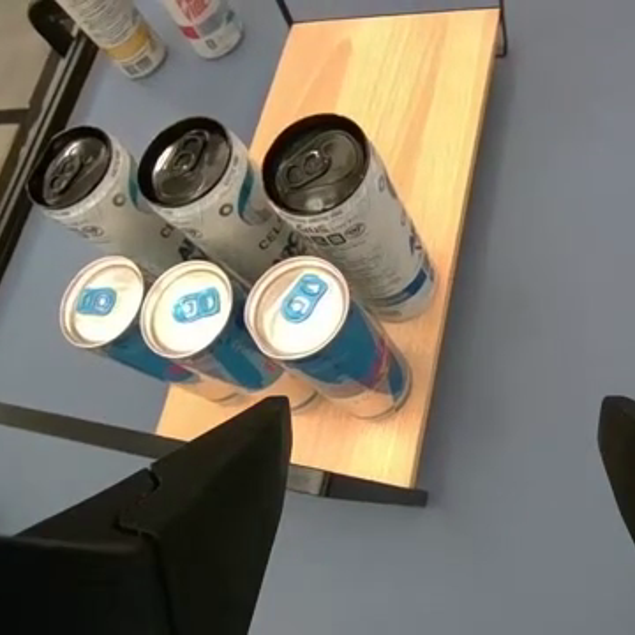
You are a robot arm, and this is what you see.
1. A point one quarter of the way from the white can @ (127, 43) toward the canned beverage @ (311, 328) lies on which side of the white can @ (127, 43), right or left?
right
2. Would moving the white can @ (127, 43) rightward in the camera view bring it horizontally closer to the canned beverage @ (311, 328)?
yes
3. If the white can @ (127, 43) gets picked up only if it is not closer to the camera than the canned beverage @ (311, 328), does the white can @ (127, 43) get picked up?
yes
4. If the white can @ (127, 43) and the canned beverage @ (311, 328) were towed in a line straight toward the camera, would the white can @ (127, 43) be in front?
no
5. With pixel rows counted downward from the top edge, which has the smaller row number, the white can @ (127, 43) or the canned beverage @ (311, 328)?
the white can
